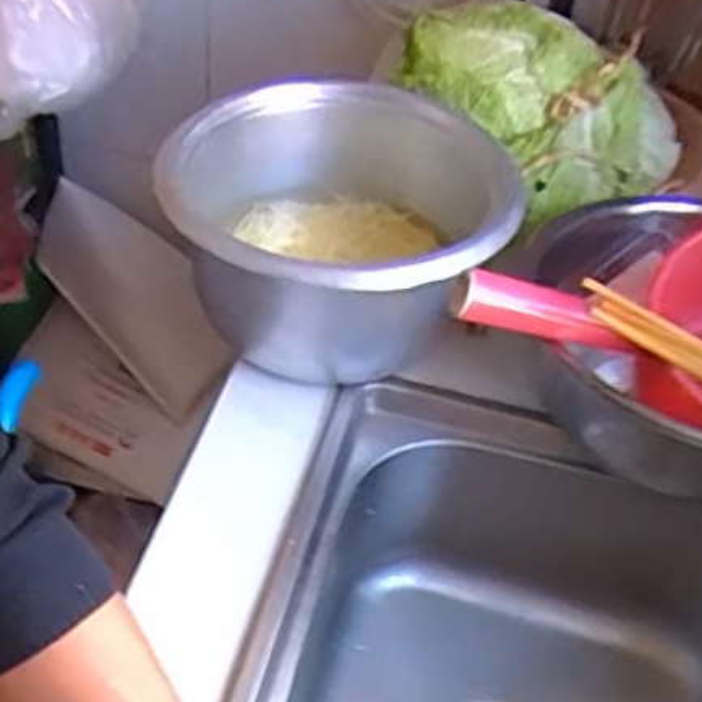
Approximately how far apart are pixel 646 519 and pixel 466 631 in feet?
0.606

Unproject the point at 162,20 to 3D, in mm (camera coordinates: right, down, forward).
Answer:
(-252, -436, 1307)

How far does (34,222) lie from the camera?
1.421 metres

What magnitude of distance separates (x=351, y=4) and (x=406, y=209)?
1.579 feet

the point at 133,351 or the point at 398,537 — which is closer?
the point at 398,537

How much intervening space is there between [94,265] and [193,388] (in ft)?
0.789

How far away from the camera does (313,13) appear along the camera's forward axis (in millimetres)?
1268

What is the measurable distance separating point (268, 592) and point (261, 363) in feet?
0.635

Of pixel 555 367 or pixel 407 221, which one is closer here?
pixel 555 367

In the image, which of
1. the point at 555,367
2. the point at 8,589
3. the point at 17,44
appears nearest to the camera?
the point at 8,589

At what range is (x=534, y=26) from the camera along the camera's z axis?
88.7cm

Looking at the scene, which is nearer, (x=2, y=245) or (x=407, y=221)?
(x=407, y=221)

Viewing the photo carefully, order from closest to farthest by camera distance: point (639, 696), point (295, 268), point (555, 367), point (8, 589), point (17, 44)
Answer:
point (8, 589), point (295, 268), point (555, 367), point (639, 696), point (17, 44)

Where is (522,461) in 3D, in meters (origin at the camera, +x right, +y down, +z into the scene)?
(0.137, 0.089, 0.782)

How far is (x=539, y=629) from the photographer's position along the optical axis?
0.833 metres

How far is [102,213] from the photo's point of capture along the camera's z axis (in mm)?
1427

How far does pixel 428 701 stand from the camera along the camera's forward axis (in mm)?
781

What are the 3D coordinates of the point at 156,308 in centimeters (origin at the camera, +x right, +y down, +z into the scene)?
(-29.2, -6.3, 143.1)

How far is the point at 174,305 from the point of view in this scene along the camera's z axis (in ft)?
4.663

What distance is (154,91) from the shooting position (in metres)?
1.350

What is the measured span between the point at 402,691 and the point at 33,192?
39.33 inches

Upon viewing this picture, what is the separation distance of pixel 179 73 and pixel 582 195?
685 millimetres

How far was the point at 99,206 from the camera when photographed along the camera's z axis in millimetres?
1425
